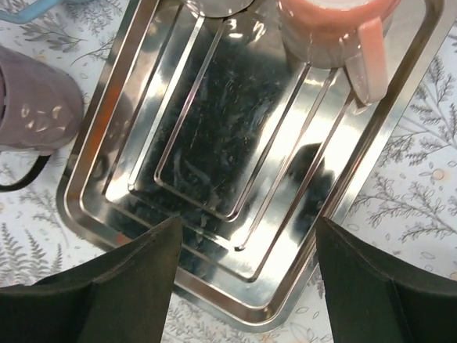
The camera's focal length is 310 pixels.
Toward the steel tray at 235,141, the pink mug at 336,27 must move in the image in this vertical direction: down.
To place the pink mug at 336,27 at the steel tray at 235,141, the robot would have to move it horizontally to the left in the image.
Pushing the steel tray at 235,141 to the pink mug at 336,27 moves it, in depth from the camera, closer
